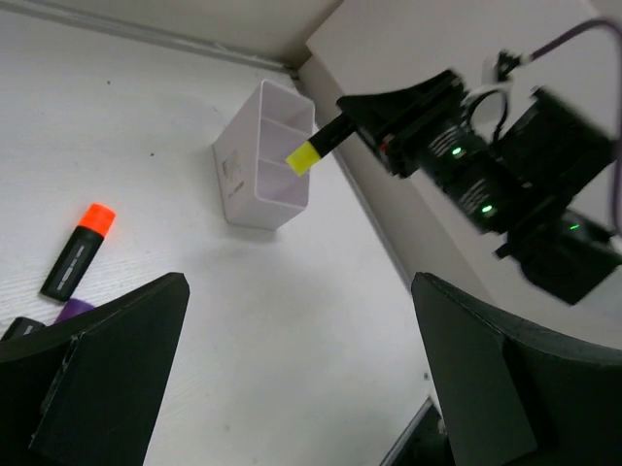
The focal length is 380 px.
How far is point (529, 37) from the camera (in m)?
0.635
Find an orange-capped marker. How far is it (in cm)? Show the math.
Location: (83, 245)
Edges: (52, 298), (105, 206)
Span in pixels = √((105 − 52)² + (298 − 206)²) = 106 px
Physical span ≈ 10.5 cm
Distance from the camera = focal length × physical span / span in pixels = 380 × 10.5 / 106 = 37.6 cm
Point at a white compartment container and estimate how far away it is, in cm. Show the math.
Location: (282, 112)
Edges: (257, 226), (267, 81)
Span in pixels = √((267 − 257)² + (226 − 81)²) = 145 px
Physical span ≈ 19.5 cm
Distance from the camera = focal length × physical span / span in pixels = 380 × 19.5 / 145 = 51.1 cm
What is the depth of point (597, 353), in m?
0.067
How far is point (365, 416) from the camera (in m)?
0.536
